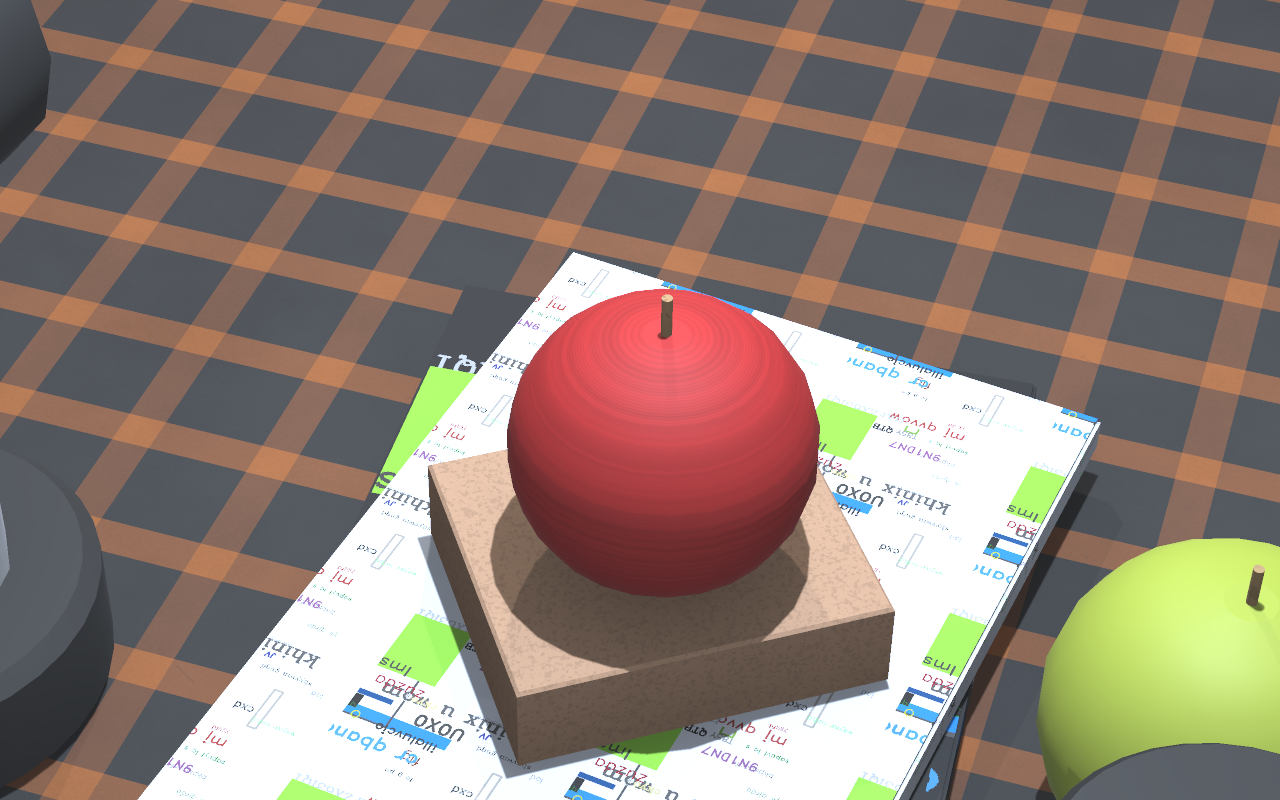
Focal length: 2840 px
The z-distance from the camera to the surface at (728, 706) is 65.7 centimeters.
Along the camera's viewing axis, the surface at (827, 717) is 66.0 centimeters out.
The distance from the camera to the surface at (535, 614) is 65.0 centimeters.
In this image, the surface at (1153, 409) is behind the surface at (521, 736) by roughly 13.1 centimeters.
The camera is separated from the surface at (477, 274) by 81.1 centimeters.
